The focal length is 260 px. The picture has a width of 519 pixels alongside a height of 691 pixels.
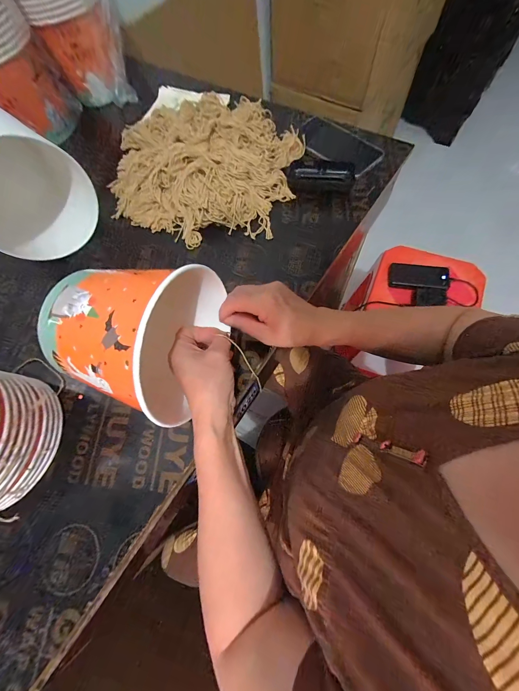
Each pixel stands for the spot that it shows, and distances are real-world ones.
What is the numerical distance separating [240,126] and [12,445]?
1.840 feet

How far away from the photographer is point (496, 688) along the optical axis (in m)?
0.102

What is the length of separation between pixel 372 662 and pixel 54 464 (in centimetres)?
36.4

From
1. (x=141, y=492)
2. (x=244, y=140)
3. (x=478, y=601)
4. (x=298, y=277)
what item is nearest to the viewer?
(x=478, y=601)

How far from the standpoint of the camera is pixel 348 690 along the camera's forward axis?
133mm

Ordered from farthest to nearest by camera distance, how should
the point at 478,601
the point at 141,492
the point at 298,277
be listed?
the point at 298,277 → the point at 141,492 → the point at 478,601

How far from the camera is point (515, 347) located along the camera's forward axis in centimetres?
23.3

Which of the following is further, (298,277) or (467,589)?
(298,277)

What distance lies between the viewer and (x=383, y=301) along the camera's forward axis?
0.743 metres

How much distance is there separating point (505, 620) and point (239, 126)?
0.612m

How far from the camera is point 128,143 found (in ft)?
1.666

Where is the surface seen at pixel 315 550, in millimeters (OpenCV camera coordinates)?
(43, 156, 196)

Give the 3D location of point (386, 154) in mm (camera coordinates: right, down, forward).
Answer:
(227, -344, 460)

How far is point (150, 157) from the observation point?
0.447m

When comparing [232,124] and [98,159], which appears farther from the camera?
[98,159]

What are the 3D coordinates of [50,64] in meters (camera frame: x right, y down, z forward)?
(-0.382, -0.516, 0.470)

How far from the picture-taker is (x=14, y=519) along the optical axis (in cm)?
29.9

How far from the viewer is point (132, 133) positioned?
487 millimetres

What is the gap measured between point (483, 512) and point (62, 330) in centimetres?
33.4

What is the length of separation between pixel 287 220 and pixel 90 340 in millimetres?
352

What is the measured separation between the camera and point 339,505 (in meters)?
0.205

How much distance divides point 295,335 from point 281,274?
0.140 meters
